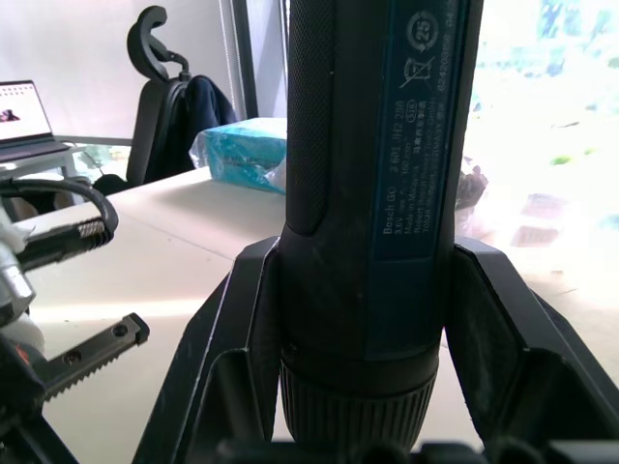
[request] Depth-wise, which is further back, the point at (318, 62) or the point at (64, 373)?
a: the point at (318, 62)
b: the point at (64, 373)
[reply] b: the point at (64, 373)
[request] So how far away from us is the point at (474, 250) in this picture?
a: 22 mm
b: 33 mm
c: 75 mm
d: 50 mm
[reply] c: 75 mm
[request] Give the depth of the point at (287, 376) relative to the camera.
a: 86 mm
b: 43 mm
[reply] a: 86 mm
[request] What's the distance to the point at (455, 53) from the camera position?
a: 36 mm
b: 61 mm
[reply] b: 61 mm
